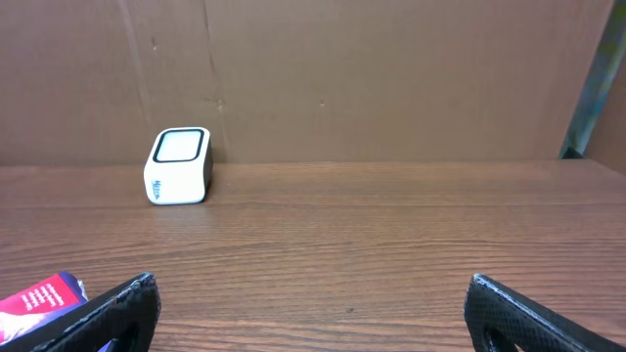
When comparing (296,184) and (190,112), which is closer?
(296,184)

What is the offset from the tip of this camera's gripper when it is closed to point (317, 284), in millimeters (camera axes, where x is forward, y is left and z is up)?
(248, -8, -83)

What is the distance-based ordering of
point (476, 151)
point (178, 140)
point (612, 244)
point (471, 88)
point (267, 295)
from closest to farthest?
point (267, 295)
point (612, 244)
point (178, 140)
point (471, 88)
point (476, 151)

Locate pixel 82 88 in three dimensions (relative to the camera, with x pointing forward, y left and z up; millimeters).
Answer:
(593, 429, 163)

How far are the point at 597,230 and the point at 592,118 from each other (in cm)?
30.0

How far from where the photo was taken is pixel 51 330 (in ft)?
0.200

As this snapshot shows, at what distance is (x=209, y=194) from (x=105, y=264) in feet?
0.613

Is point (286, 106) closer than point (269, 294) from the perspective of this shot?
No

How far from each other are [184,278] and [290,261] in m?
0.121

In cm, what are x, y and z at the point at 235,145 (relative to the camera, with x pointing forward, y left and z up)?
(63.5, 15.0, 5.9)

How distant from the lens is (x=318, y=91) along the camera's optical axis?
1.926ft

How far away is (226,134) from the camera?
62.6 centimetres

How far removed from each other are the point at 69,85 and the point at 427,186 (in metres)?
0.680

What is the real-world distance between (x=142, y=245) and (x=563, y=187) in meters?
0.658

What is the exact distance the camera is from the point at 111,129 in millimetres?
626

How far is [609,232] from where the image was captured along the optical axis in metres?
0.415

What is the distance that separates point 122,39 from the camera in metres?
0.554

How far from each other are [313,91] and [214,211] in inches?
11.01

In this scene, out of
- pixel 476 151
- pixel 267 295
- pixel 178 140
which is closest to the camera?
pixel 267 295

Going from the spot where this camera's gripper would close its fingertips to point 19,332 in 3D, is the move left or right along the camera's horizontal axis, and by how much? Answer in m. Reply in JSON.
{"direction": "left", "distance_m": 0.179}

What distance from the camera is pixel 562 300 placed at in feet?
1.034

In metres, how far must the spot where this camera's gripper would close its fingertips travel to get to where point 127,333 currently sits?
0.049

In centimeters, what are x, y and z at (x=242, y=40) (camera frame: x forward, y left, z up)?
(55.2, 11.9, 23.4)

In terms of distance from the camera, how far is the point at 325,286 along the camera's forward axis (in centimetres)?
33.9

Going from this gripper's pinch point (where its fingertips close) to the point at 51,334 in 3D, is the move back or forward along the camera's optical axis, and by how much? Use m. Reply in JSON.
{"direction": "back", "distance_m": 0.035}

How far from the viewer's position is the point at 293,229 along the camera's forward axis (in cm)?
43.6

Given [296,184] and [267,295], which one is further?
[296,184]
